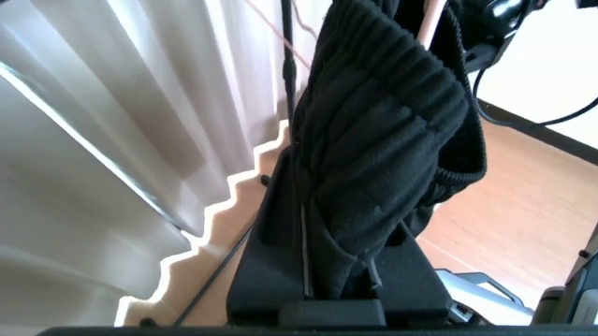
Given the point at 129,146 and the point at 211,229, return the one closer to the camera.
[1] the point at 129,146 [2] the point at 211,229
1
How far does the camera sit from the point at 585,67?
[1] 1.25 meters [2] 2.69 meters
1
Is the camera more than 2.5 meters away from the point at 540,248?
[1] Yes [2] No
2
How much distance separates the camera from the point at 137,64?
[1] 0.65 meters [2] 0.33 meters
1
Please tell me whether the point at 51,100 or the point at 314,21 is farther from the camera.
[1] the point at 51,100 [2] the point at 314,21
2
